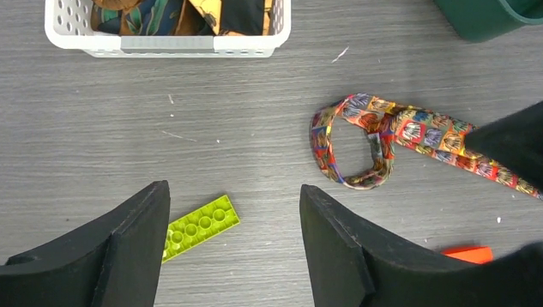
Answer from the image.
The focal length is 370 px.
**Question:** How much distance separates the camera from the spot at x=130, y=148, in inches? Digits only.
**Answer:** 15.0

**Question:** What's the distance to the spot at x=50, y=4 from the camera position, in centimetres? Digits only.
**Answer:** 29.6

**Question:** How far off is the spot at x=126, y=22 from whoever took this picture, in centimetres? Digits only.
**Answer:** 34.3

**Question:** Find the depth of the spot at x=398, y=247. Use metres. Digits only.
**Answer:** 0.082

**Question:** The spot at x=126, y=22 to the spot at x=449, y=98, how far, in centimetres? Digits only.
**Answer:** 34.4

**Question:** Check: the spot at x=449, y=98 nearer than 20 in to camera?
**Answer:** Yes.

